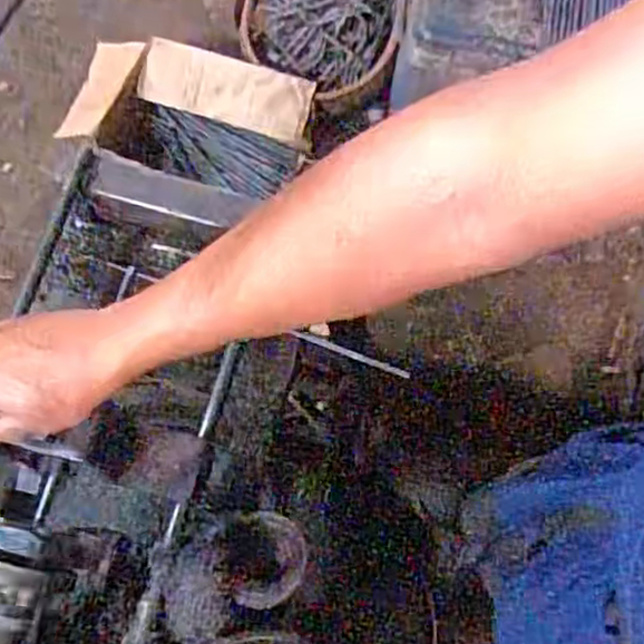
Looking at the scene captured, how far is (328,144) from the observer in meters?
1.510

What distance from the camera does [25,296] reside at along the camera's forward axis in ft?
2.478

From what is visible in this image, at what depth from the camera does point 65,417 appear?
0.447 m

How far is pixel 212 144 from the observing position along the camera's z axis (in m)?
1.482

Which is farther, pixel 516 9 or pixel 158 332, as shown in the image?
pixel 516 9

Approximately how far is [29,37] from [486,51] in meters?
0.924

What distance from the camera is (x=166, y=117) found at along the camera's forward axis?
1450 millimetres

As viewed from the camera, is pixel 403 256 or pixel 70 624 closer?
pixel 403 256

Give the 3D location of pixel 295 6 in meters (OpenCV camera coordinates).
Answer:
(-0.053, -0.599, 1.446)

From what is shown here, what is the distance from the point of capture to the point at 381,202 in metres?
0.332

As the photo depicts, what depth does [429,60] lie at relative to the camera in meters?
1.262

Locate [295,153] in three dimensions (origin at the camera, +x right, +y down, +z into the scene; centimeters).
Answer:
(-5.5, -33.6, 150.4)

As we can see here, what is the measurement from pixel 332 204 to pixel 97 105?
1.193m

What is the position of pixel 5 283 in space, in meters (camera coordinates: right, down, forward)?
(-0.642, -0.077, 1.478)

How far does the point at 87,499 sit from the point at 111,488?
0.072 feet

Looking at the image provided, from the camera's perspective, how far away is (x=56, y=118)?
157.2 centimetres

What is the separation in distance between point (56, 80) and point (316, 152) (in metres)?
0.571

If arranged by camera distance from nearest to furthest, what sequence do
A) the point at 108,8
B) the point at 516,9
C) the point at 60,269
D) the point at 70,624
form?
the point at 70,624 < the point at 60,269 < the point at 516,9 < the point at 108,8

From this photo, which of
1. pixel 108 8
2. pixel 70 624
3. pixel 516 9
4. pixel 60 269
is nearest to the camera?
pixel 70 624

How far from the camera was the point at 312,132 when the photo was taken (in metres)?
1.484

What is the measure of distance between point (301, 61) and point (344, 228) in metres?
1.203

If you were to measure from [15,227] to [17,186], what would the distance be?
89 millimetres

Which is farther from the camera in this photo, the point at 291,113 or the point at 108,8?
the point at 108,8
